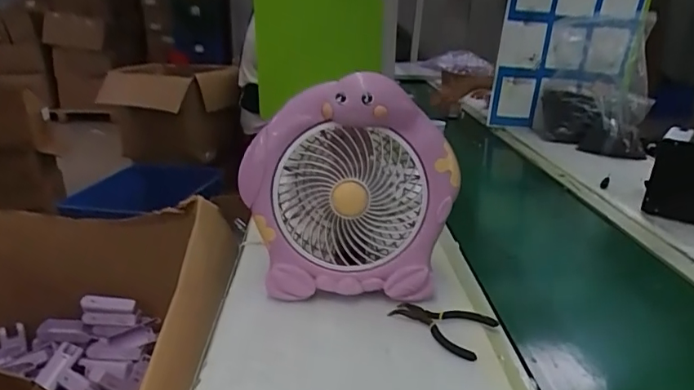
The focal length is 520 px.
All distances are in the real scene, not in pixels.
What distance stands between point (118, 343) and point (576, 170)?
1105 millimetres

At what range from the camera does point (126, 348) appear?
106.3 cm

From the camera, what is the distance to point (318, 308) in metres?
0.640

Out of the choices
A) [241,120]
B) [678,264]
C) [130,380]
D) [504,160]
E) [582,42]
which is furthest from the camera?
[241,120]

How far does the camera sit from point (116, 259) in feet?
3.522

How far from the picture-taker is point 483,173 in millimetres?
1518

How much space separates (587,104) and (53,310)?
1.358m

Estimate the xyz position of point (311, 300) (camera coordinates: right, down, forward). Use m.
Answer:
(-0.045, 0.133, 0.651)

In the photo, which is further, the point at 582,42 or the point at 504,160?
the point at 504,160

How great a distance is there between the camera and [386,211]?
25.42 inches

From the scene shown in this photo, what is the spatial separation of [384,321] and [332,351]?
0.249ft

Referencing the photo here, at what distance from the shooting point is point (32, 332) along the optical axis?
108.5cm

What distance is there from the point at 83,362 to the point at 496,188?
1155 mm

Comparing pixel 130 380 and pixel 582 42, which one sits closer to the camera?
pixel 130 380

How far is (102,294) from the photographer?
1.088m

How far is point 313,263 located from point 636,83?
4.178 feet

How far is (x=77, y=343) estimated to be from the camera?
1077 millimetres

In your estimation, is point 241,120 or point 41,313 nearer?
point 41,313

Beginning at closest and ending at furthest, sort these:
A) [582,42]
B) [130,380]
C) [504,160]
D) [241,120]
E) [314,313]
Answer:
[314,313]
[130,380]
[582,42]
[504,160]
[241,120]

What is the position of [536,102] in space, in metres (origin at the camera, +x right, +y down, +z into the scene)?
(0.569, -0.279, 1.553)

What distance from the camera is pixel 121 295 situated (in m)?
1.090

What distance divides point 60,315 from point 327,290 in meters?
0.740

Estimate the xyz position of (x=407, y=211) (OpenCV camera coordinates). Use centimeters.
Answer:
(7.5, 2.1, 64.2)
